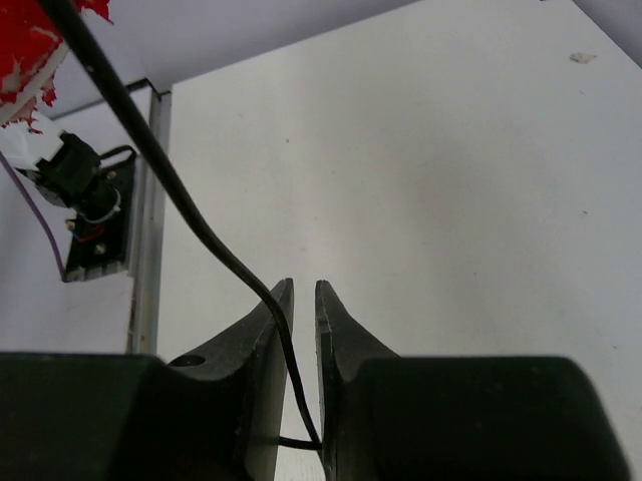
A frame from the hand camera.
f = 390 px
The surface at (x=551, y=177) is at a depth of 47.1 cm.
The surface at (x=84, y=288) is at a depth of 56.1 cm.
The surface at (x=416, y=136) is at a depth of 55.3 cm.
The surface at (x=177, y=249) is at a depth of 55.6 cm.
